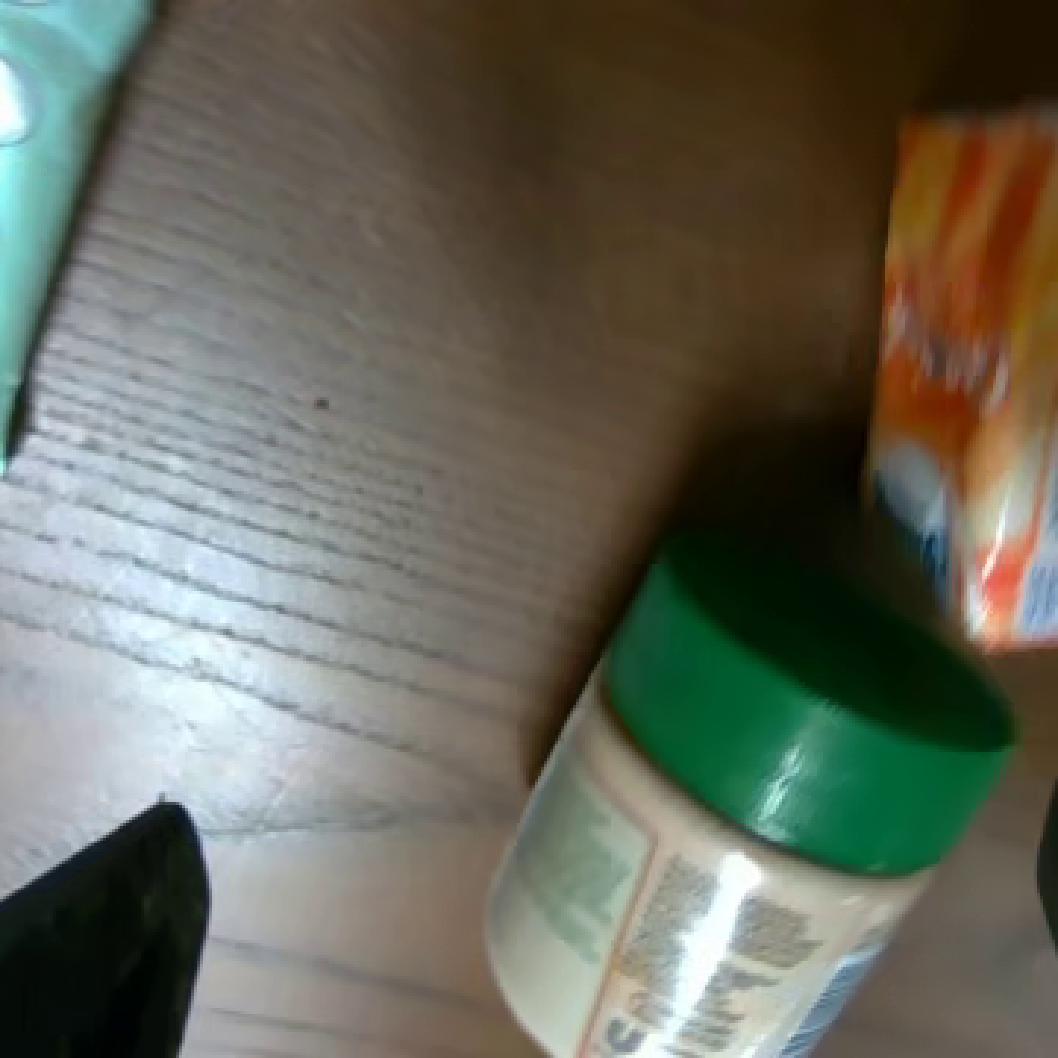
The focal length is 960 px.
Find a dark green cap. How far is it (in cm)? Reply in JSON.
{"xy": [797, 703], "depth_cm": 13.4}
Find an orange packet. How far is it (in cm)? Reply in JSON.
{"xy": [1053, 201], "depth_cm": 12.0}
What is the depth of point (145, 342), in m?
0.156
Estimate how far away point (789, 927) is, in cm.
14.0
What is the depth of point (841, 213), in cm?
16.6
